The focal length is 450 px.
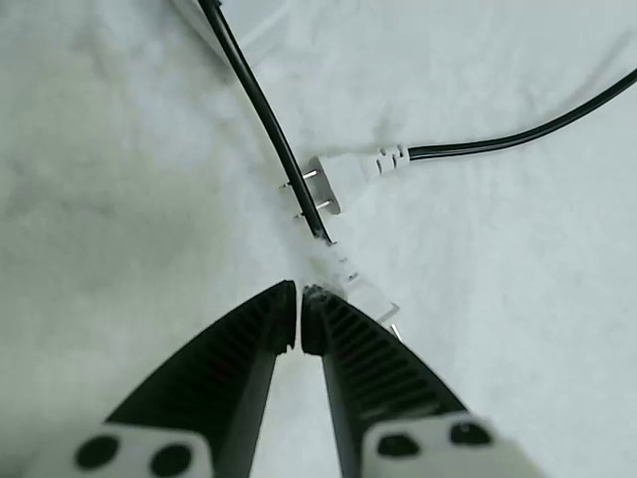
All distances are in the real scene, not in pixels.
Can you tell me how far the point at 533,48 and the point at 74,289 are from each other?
0.205m

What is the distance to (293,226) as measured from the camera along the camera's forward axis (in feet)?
0.578

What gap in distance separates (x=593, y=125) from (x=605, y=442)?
0.131 meters

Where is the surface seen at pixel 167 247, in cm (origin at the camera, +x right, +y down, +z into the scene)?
(-5.5, 0.6, 17.2)

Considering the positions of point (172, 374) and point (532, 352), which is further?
point (532, 352)

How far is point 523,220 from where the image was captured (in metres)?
0.185

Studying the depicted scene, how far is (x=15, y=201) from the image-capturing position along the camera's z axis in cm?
16.7

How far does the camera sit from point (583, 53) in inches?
7.45

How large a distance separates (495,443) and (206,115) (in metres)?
0.146

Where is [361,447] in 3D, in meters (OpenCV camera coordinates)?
(0.008, 0.036, 0.076)

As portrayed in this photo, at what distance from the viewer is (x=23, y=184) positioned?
6.59 inches

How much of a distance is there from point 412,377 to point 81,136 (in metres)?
0.147

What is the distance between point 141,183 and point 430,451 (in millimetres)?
140

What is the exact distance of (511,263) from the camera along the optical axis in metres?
0.184

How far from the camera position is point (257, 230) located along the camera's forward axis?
17.5 centimetres

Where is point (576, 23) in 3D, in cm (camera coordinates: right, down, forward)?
(11.0, -8.7, 18.9)

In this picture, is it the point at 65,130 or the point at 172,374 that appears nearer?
the point at 172,374

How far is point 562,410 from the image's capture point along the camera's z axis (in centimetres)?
18.4

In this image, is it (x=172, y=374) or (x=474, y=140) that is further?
(x=474, y=140)

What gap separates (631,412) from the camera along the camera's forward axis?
18.6 cm

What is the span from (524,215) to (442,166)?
0.039 m
